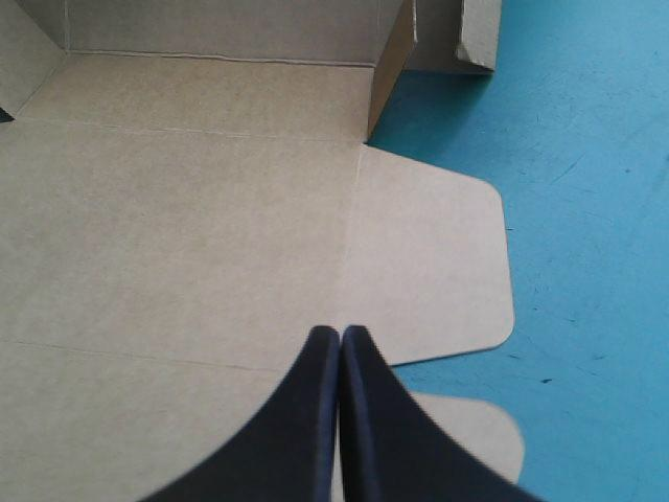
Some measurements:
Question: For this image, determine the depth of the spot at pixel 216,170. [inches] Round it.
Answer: 15 inches

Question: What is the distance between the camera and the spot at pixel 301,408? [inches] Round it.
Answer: 3 inches

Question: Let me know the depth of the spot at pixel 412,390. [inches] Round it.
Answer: 10 inches

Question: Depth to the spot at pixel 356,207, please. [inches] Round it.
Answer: 14 inches

